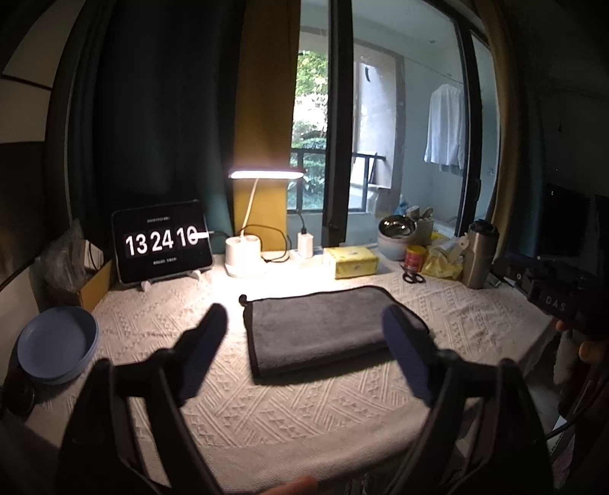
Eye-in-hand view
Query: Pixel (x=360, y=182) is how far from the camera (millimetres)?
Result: 2480
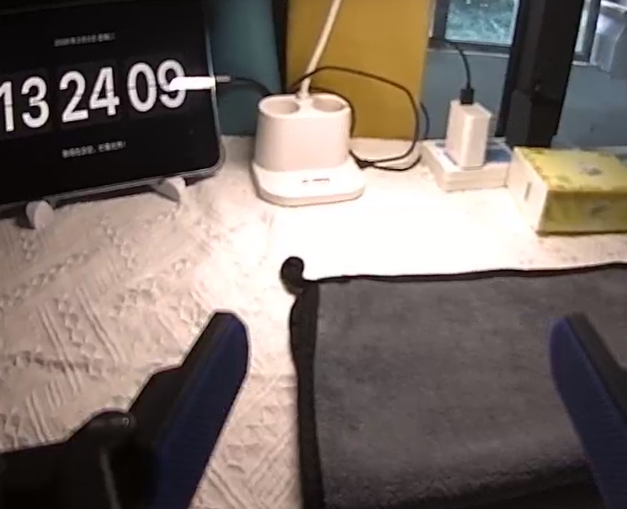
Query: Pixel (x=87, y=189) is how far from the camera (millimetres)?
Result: 440
